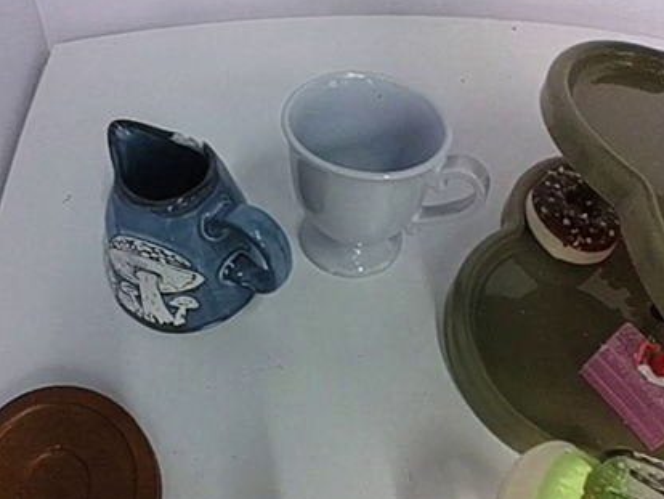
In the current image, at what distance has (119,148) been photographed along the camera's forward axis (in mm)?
271

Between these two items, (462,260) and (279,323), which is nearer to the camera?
(279,323)

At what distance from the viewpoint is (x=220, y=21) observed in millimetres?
526

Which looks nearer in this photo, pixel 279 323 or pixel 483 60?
pixel 279 323

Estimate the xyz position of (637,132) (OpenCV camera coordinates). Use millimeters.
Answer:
(148, -58, 233)

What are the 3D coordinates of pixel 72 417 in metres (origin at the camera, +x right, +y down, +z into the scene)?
(-0.133, 0.086, 0.251)

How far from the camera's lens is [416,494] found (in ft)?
0.82

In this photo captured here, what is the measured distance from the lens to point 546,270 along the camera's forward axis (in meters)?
0.34

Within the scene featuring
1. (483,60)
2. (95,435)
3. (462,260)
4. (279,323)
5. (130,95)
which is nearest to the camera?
(95,435)

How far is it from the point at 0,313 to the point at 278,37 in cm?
34.8

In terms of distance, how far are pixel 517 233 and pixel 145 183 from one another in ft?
0.76

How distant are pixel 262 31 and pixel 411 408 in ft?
1.25

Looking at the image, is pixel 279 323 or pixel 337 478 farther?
pixel 279 323

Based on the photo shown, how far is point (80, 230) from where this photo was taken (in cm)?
33.7

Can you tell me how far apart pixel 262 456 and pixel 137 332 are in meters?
0.10

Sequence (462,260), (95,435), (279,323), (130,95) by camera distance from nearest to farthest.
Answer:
(95,435) < (279,323) < (462,260) < (130,95)

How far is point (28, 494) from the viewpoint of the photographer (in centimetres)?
22.5

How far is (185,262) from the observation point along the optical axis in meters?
0.26

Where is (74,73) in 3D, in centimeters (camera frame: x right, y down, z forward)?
(-23.4, -16.6, 44.8)

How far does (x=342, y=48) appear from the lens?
19.05 inches

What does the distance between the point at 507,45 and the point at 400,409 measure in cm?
40.4

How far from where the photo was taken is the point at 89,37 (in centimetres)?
50.2

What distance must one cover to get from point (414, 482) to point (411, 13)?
1.589 feet
